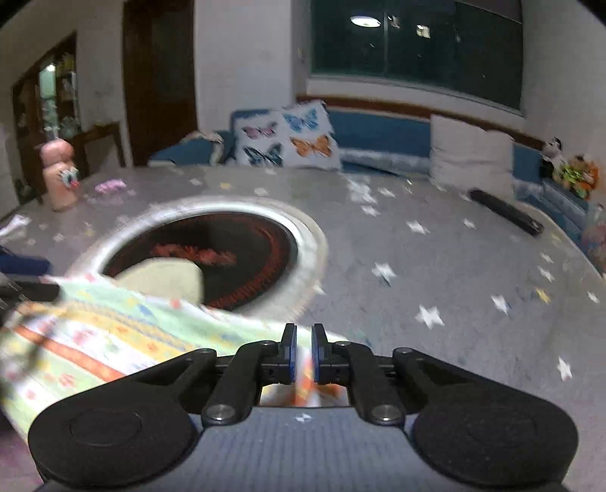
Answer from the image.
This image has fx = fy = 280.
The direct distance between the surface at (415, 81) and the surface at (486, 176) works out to 1.27 m.
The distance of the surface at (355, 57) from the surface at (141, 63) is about 2.04 m.
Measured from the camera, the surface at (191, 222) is 0.37 m away.
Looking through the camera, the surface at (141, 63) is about 1.85 m away.
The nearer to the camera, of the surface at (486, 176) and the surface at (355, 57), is the surface at (486, 176).
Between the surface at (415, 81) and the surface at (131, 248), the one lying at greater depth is the surface at (415, 81).
